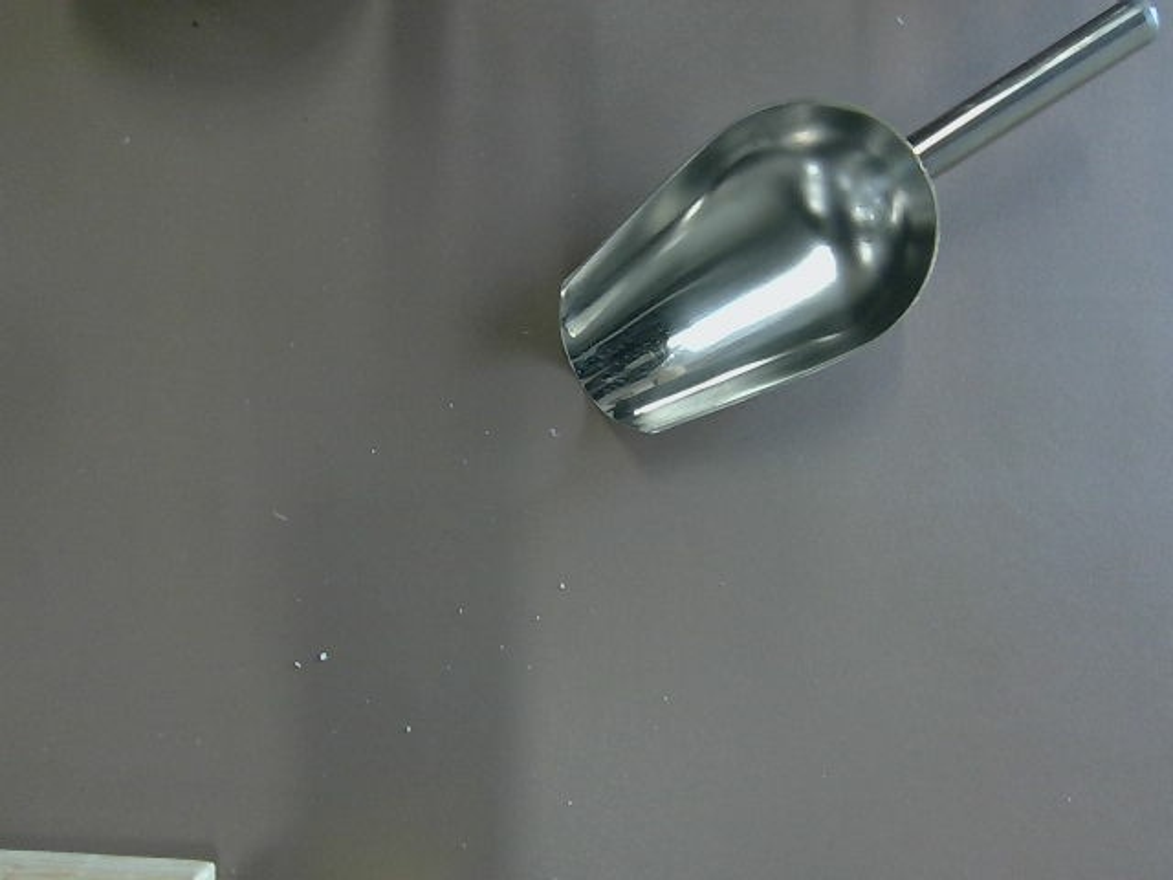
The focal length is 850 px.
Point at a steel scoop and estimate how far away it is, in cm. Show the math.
Position in the image: (752, 266)
Edges: (817, 104), (917, 291)
Apparent size = √((917 − 817)² + (291 − 104)²) = 212 px
Physical size ≈ 7.8 cm
Depth = focal length × physical size / apparent size = 850 × 7.8 / 212 = 31.3 cm
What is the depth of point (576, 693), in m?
0.34
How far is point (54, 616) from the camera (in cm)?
35.2
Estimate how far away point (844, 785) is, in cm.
33.6
